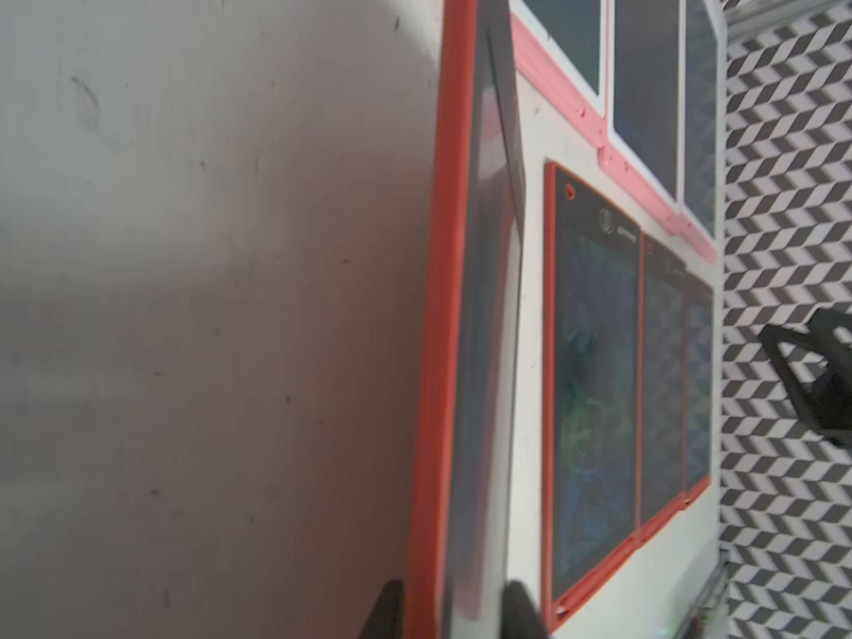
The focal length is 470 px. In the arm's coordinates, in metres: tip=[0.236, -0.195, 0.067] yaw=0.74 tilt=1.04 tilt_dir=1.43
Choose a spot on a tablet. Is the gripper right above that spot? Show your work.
Tablet: at (460, 338)
Spot straight below the gripper: (261, 547)
Offset right in the image ≈ -0.018 m (measured in the arm's xy plane; from this camera angle, the point appears right of the landing spot)
Offset up in the image ≈ 0.047 m
Image right, in the arm's axes = (cos(yaw), sin(yaw)) = (cos(0.74), sin(0.74)) = (0.738, 0.674)
Image up, in the arm's axes = (-sin(yaw), cos(yaw)) = (-0.674, 0.738)
Move = offset right × image right + offset up × image up = -0.018 × (0.738, 0.674) + 0.047 × (-0.674, 0.738) = (-0.045, 0.023) m
Target = tip + move = (0.236, -0.195) + (-0.045, 0.023) = (0.191, -0.172) m
Distance to move = √((-0.045)² + 0.023²) = 0.051 m
Lined up (within 0.02 m)? 0.051 ≥ 0.02, so no
